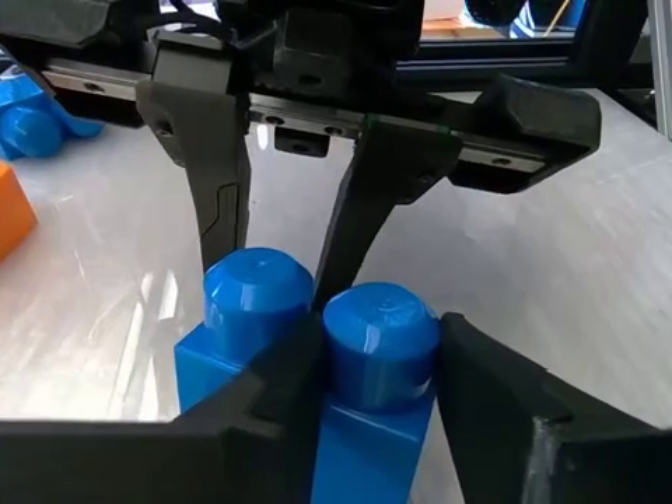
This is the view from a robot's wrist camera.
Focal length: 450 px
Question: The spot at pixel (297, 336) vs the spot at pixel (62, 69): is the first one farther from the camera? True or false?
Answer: False

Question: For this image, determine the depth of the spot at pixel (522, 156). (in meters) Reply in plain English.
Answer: The spot at pixel (522, 156) sits about 0.128m away.

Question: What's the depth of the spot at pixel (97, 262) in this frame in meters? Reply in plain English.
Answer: Depth: 0.183m.

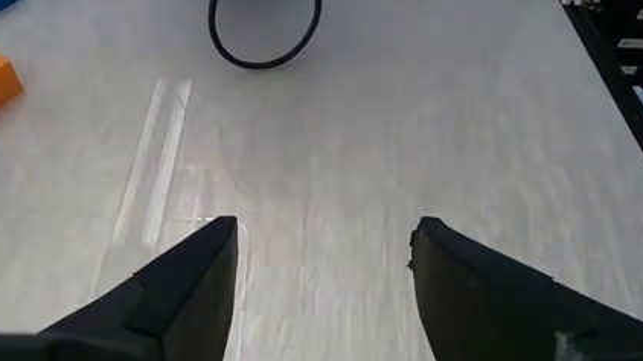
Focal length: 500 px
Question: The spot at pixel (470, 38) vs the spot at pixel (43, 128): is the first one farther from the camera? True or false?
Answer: True

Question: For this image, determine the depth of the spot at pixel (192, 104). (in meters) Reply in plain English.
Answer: The spot at pixel (192, 104) sits about 0.393m away.

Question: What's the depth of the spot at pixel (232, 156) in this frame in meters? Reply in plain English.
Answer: Depth: 0.362m.

